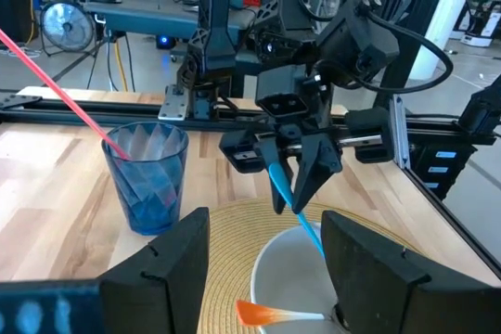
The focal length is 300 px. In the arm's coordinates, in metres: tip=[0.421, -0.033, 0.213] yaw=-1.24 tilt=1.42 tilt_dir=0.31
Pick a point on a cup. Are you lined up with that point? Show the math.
Cup: at (147, 175)
Where the gripper would land if it went straight down: below the picture
Offset right in the picture ≈ -0.098 m
Offset up in the picture ≈ 0.174 m
Picture right, in the arm's axes = (cos(yaw), sin(yaw)) = (cos(-1.24), sin(-1.24)) = (0.325, -0.946)
Picture up, in the arm's axes = (-sin(yaw), cos(yaw)) = (0.946, 0.325)
Move = offset right * picture right + offset up * picture up = -0.098 * (0.325, -0.946) + 0.174 * (0.946, 0.325) = (0.133, 0.149) m
Target = tip + move = (0.421, -0.033) + (0.133, 0.149) = (0.554, 0.116) m
Distance to move = sqrt(0.133^2 + 0.149^2) = 0.200 m
Lined up (within 0.02 m)? 0.200 >= 0.02, so no
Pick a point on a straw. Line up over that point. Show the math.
Straw: at (75, 106)
Where the gripper would land if it went straight down: below the picture
Offset right in the picture ≈ -0.165 m
Offset up in the picture ≈ 0.187 m
Picture right, in the arm's axes = (cos(yaw), sin(yaw)) = (cos(-1.24), sin(-1.24)) = (0.325, -0.946)
Picture up, in the arm's axes = (-sin(yaw), cos(yaw)) = (0.946, 0.325)
Move = offset right * picture right + offset up * picture up = -0.165 * (0.325, -0.946) + 0.187 * (0.946, 0.325) = (0.123, 0.217) m
Target = tip + move = (0.421, -0.033) + (0.123, 0.217) = (0.544, 0.184) m
Distance to move = sqrt(0.123^2 + 0.217^2) = 0.249 m
Already lined up (within 0.02 m)? 0.249 >= 0.02, so no
